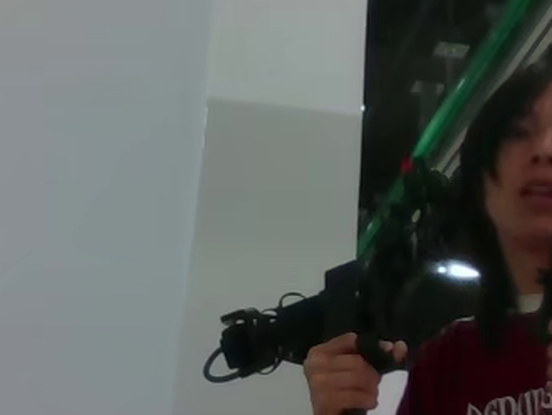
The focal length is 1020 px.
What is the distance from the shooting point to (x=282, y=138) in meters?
1.925

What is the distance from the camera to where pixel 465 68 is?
3.923m

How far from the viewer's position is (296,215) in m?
1.887

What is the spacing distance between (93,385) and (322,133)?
1190 mm

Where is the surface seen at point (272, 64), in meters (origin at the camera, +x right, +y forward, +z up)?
(-0.007, 1.964, 0.274)

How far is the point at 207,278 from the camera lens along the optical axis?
5.999ft

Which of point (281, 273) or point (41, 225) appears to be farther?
point (281, 273)

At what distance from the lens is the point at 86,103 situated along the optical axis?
0.894 m

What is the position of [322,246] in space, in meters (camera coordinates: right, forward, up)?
(0.087, 1.881, -0.071)

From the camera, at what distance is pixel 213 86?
1.927 m

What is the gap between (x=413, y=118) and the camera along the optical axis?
15.632 feet

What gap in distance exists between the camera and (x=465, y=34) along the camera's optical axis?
4.224 m

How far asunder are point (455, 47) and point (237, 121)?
2530 millimetres

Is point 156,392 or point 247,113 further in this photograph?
point 247,113

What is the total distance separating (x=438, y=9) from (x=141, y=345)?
3.469 meters

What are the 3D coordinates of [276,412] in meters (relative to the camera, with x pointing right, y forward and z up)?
(0.000, 1.816, -0.365)

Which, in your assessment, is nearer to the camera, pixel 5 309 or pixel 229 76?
pixel 5 309

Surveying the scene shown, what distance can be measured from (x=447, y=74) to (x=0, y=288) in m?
3.782

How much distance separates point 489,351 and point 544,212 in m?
0.165

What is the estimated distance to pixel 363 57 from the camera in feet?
6.580

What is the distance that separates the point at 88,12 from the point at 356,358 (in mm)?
401
